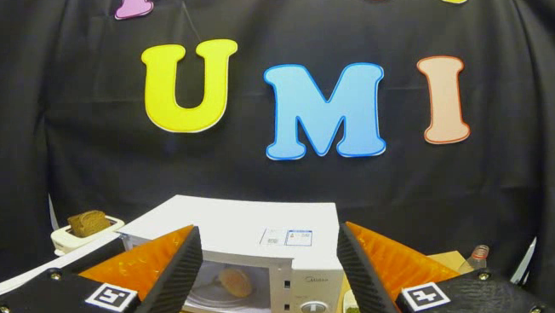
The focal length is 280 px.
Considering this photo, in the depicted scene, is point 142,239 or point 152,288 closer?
point 152,288

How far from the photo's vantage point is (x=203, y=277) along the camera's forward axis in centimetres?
58.4

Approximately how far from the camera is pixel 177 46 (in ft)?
2.363

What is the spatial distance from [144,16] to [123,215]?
0.784 m

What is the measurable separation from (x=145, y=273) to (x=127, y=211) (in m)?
0.872

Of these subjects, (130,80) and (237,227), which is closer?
(237,227)

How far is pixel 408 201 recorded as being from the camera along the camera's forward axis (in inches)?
29.79

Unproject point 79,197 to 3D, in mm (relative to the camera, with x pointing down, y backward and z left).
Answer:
(198, -765, 692)

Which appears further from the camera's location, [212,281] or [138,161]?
[138,161]

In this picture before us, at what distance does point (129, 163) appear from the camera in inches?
31.08

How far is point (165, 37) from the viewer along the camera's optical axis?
2.369 feet

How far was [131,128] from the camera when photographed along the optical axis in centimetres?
76.9

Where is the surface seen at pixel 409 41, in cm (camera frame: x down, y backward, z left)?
(-38.5, -69.3, -41.8)

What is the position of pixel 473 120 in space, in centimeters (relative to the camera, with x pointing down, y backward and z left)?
(-10.0, -69.7, -63.3)

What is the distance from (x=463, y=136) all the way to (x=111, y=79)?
3.852ft

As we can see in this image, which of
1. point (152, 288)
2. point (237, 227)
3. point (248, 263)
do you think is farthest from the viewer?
point (237, 227)

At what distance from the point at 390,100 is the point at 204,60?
56.6 centimetres

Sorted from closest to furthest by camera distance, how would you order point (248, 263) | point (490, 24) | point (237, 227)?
point (248, 263) → point (237, 227) → point (490, 24)

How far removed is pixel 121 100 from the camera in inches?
29.77

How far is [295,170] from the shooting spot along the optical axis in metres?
0.777

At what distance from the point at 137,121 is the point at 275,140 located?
44.0 centimetres

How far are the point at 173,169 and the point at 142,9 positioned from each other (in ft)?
2.036

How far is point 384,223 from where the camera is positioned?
774mm
